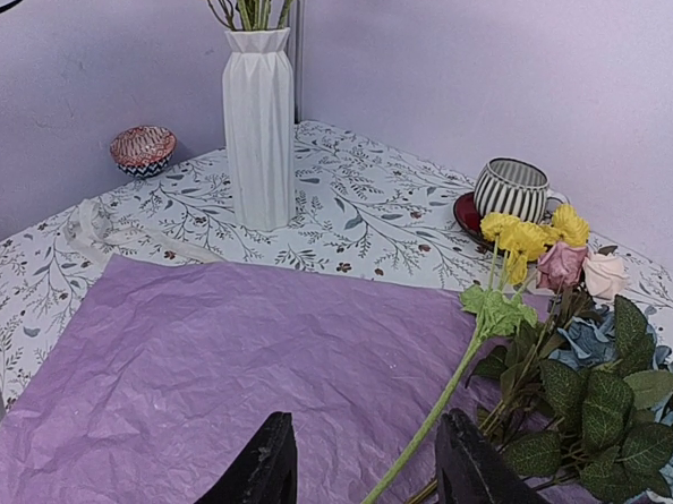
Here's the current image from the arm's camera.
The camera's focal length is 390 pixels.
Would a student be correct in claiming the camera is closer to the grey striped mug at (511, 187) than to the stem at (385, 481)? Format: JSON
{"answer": "no"}
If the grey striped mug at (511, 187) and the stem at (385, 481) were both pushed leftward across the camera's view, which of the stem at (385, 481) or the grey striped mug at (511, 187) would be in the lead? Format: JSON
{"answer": "the stem"}
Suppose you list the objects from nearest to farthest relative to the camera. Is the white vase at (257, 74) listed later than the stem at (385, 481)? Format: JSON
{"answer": "yes"}
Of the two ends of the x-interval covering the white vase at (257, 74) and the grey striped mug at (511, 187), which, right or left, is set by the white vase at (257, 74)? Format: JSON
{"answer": "left"}
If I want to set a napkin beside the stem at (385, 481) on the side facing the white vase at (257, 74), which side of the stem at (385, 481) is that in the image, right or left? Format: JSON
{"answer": "left"}
